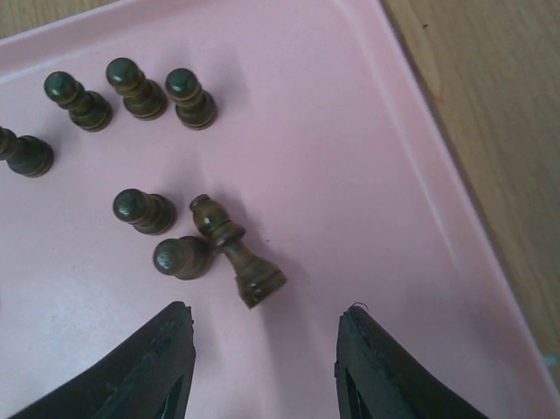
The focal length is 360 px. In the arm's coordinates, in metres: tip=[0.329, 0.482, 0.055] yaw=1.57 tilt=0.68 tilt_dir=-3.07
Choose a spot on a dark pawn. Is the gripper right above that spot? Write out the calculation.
Dark pawn: at (91, 112)
Going straight down, the gripper lands at: (274, 313)
Error right in the picture ~ -0.070 m
Error up in the picture ~ 0.074 m
Picture right, in the arm's axes = (cos(yaw), sin(yaw)) = (cos(1.57), sin(1.57)) = (0.001, 1.000)
Picture up, in the arm's axes = (-sin(yaw), cos(yaw)) = (-1.000, 0.001)
Move = error right * picture right + error up * picture up = -0.070 * (0.001, 1.000) + 0.074 * (-1.000, 0.001) = (-0.074, -0.070) m
Target = tip + move = (0.329, 0.482) + (-0.074, -0.070) = (0.255, 0.412) m
Length of the move = sqrt((-0.074)**2 + (-0.070)**2) = 0.102 m
Lined up (within 0.02 m)? 0.102 >= 0.02, so no
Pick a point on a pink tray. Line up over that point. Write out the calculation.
Pink tray: at (324, 156)
Going straight down, the gripper lands at: (274, 313)
Error right in the picture ~ 0.019 m
Error up in the picture ~ 0.058 m
Picture right, in the arm's axes = (cos(yaw), sin(yaw)) = (cos(1.57), sin(1.57)) = (0.001, 1.000)
Picture up, in the arm's axes = (-sin(yaw), cos(yaw)) = (-1.000, 0.001)
Move = error right * picture right + error up * picture up = 0.019 * (0.001, 1.000) + 0.058 * (-1.000, 0.001) = (-0.058, 0.019) m
Target = tip + move = (0.329, 0.482) + (-0.058, 0.019) = (0.271, 0.501) m
Length of the move = sqrt((-0.058)**2 + 0.019**2) = 0.061 m
Lined up before the move (within 0.02 m)? 0.061 >= 0.02, so no
